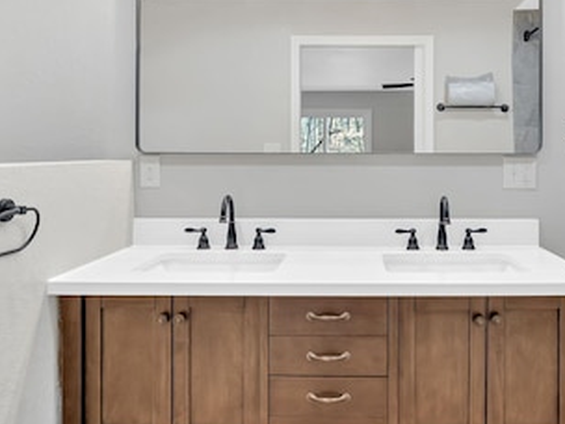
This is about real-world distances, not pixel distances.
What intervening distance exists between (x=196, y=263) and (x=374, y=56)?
101 centimetres

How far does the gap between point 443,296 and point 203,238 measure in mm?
966

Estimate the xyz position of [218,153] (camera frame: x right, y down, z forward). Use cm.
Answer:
(-24, -23, 229)

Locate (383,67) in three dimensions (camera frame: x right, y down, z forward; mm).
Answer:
(384, -545, 2134)

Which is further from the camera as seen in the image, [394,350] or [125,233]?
[125,233]

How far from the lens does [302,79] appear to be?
7.15 ft

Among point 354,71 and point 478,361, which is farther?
point 354,71

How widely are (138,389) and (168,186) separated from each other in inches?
32.0

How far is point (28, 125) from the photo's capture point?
240 centimetres

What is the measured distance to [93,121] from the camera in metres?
2.37

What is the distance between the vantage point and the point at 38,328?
1.74 metres

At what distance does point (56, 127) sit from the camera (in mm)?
2388

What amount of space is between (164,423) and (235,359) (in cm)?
27

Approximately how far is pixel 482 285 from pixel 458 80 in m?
0.86

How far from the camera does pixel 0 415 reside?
1.61 m

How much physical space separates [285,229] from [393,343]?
745mm

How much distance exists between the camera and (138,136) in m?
2.31

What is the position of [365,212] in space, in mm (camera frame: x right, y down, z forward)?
(327, -1, 2260)

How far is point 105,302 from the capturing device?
1.81m

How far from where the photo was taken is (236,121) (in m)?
2.25

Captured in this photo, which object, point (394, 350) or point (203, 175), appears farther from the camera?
point (203, 175)
